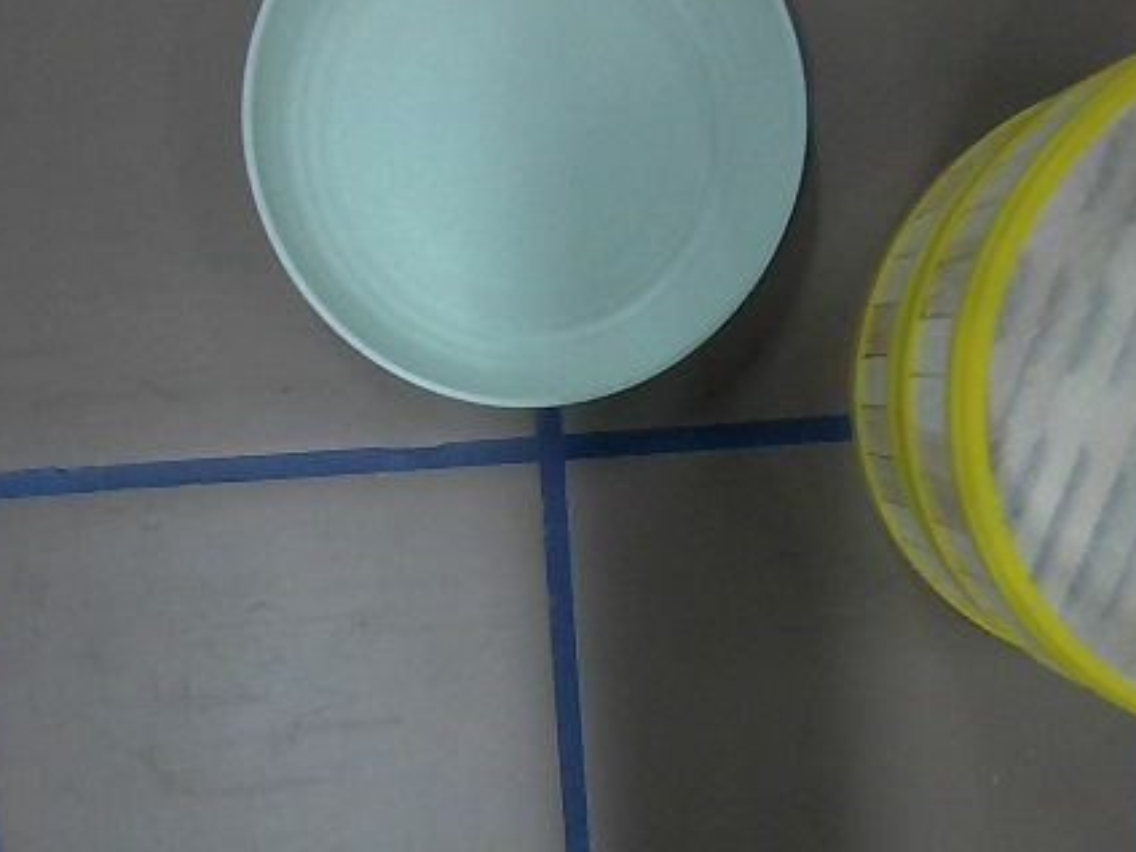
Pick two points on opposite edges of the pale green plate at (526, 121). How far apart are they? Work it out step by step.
True size ≈ 19.7 cm
Edge pixels: (247, 156), (802, 156)
Apparent size = 802 − 247 = 555 px
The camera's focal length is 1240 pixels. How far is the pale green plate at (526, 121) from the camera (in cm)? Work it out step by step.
Distance from the camera = focal length × true size / apparent size = 1240 × 19.7 / 555 = 44.0 cm
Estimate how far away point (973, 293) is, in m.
0.353
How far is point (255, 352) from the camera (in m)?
0.475
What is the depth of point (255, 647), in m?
0.493
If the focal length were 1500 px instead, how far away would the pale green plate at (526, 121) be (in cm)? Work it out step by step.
Distance from the camera = focal length × true size / apparent size = 1500 × 19.7 / 555 = 53.2 cm
